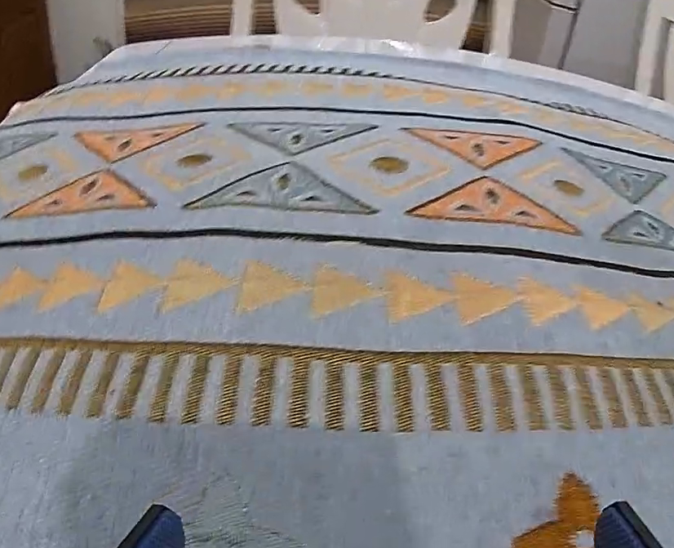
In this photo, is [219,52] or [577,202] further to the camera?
[219,52]

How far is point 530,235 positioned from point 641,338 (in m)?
0.070

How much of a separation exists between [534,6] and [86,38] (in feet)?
4.875

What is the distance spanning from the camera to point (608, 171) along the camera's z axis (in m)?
0.283

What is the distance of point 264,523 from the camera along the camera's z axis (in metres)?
0.117

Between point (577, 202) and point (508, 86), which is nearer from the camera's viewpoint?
point (577, 202)

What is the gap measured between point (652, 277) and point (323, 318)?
16.0cm

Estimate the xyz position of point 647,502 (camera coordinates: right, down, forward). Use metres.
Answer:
(0.095, 0.067, 0.122)

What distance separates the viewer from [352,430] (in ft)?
0.459

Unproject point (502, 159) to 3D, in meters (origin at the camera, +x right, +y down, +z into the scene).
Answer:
(0.091, -0.067, 0.270)

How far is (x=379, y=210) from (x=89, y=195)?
142 mm

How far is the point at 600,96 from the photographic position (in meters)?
0.446

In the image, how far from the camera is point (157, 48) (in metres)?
0.476

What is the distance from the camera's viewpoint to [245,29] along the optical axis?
0.609 meters

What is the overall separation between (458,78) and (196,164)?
9.87 inches

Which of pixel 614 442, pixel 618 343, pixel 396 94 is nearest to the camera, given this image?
pixel 614 442

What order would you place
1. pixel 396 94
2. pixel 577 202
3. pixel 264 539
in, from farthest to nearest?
pixel 396 94 → pixel 577 202 → pixel 264 539

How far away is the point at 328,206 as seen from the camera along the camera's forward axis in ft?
0.737

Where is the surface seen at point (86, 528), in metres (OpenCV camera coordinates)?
(-0.069, 0.064, 0.110)

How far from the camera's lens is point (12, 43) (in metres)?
1.190

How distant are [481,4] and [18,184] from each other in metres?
0.645

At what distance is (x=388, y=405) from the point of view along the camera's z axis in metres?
0.147

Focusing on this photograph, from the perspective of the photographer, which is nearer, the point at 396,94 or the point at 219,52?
the point at 396,94
